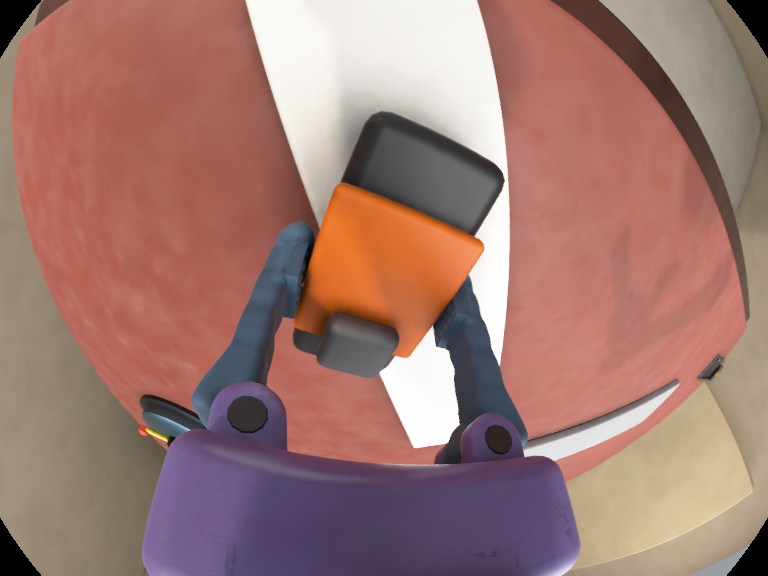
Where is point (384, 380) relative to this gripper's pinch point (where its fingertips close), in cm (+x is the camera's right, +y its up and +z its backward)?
(0.5, -9.3, -9.6)

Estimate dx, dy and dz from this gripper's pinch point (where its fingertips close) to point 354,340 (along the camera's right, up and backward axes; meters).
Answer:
(-0.007, -0.032, 0.027)

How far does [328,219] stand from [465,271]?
0.056m

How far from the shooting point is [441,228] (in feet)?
0.307

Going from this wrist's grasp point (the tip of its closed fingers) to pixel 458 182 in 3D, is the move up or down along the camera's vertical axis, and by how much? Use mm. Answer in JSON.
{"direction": "up", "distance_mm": 28}

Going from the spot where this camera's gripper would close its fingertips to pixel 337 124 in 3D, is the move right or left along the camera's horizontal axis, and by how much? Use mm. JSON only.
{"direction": "left", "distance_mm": 18}

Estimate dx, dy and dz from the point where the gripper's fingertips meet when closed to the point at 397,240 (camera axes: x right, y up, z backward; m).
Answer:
(0.009, 0.007, 0.040)

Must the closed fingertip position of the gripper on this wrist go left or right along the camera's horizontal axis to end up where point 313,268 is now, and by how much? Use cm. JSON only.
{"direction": "left", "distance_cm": 2.3}

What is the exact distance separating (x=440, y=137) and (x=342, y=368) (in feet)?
0.343

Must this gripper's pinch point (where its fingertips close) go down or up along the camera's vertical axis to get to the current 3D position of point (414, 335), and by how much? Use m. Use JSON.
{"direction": "down", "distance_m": 0.032}

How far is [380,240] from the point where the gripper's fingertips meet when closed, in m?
0.041

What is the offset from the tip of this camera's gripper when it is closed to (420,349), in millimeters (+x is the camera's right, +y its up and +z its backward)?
(33, -58, -71)

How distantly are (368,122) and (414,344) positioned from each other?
0.099 m

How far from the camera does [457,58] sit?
0.091 meters

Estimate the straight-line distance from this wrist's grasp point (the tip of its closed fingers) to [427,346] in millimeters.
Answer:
97

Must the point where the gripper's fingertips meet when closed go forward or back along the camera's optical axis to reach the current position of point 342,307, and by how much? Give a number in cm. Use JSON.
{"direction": "back", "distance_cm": 2.2}

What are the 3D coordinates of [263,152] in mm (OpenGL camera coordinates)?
(-69, 78, -130)

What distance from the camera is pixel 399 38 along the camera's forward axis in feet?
0.281

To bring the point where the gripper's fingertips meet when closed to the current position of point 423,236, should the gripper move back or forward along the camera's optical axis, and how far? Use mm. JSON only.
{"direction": "back", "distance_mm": 41}

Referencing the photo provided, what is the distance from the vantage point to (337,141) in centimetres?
11.6
